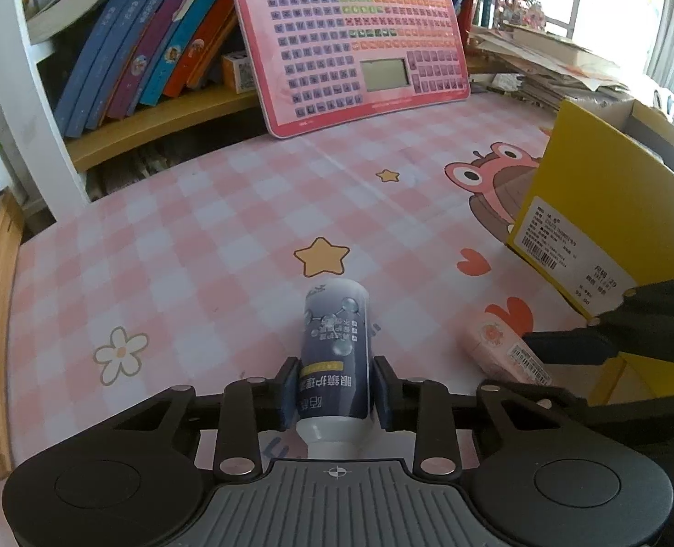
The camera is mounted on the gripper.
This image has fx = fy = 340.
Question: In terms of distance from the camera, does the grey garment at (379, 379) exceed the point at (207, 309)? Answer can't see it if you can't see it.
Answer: can't see it

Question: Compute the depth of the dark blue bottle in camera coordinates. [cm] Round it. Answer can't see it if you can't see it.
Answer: From the lens, the dark blue bottle is about 13 cm away.

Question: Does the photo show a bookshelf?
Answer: yes

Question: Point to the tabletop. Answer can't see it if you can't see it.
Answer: (200, 242)

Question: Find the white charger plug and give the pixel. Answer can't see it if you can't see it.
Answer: can't see it

